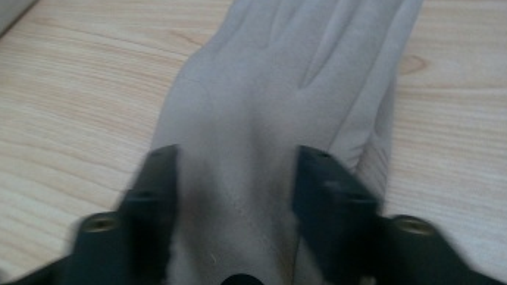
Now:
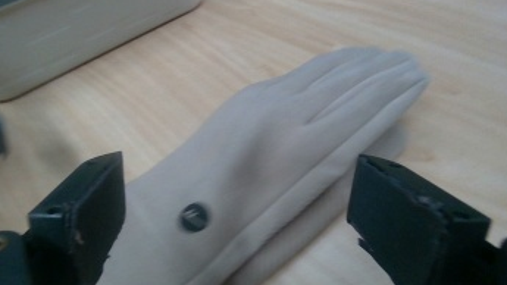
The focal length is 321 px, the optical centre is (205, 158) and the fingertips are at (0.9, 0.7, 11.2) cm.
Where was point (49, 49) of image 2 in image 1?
out of view
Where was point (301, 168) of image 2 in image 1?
[321, 145]
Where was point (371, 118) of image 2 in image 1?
[379, 49]
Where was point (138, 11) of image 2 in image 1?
out of view
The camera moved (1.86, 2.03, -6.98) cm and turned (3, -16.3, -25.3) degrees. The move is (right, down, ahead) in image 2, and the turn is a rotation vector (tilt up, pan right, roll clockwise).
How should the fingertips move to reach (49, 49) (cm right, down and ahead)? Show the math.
Same point in image 1: out of view, so can't triangulate
Estimated depth ≈ 27.6 cm
Right of the camera ≈ -13.5 cm
Down from the camera ≈ -9.5 cm
Offset = (right, down, depth) - fingertips = (-13.5, -9.5, 27.6) - (0.9, 0.7, 11.2) = (-14.4, -10.2, 16.4) cm
Between the fingers? no
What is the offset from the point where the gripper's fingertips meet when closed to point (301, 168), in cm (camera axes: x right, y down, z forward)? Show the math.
Same point in image 1: (321, 145)
Lens distortion: small
Corrected for the turn = (321, 145) rotated by (-3, 16.3, 25.3) degrees = (426, 242)
Parallax in x = 426 - 301 = 125 px
Pixels from centre = 426 - 205 = 221 px
Depth = (focal length × move right - pixels from centre × move ahead) / parallax = (321 × 1.86 - 221 × (-6.98)) / 125 = (597.06 - (-1542.58)) / 125 = 2139.64 / 125 = 17.1 cm
Right of the camera = (x - centre x) × depth / focal length = (301 - 205) × 17.1 / 321 = 5.1 cm
Down from the camera = (y - centre y) × depth / focal length = (168 - 158) × 17.1 / 321 = 0.5 cm
Offset = (right, down, depth) - fingertips = (5.1, 0.5, 17.1) - (0.9, 0.7, 11.2) = (4.2, -0.2, 5.9) cm
Between the fingers? no
